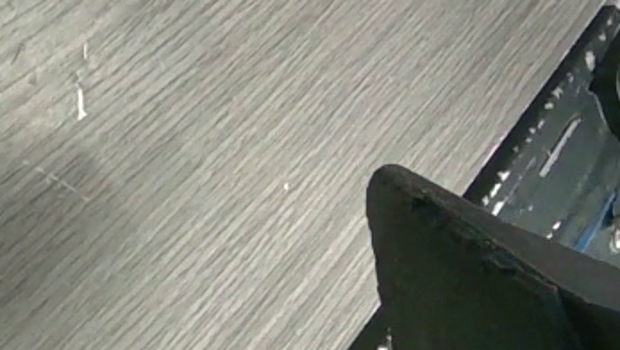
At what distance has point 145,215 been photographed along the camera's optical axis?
0.611 ft

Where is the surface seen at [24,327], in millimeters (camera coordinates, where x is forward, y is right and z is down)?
(164, -62, 34)

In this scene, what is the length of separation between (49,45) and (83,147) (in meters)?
0.025

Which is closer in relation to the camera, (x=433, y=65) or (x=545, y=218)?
(x=433, y=65)

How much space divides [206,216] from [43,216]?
0.048 m

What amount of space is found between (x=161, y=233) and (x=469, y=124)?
0.141 m

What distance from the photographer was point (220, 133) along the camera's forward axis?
20.3 centimetres

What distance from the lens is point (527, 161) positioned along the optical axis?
324mm

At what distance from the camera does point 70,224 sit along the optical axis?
0.171 meters

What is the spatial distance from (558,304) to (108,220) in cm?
11.4

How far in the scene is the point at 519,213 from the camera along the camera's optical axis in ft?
1.052

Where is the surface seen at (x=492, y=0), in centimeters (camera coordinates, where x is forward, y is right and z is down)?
(29.9, 6.5, -6.5)

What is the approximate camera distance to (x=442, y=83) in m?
0.278

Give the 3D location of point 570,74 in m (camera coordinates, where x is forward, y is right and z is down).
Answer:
(0.348, 0.106, -0.043)

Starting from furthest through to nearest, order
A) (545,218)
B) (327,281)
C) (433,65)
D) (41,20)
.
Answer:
1. (545,218)
2. (433,65)
3. (327,281)
4. (41,20)

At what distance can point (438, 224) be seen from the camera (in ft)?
0.395

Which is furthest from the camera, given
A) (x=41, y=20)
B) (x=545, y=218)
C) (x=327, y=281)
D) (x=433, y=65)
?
(x=545, y=218)

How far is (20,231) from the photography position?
0.528ft

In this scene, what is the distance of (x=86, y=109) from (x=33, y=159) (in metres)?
0.018

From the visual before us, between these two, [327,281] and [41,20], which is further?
[327,281]

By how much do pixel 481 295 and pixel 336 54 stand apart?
139 mm

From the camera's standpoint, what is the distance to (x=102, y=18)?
17.2cm
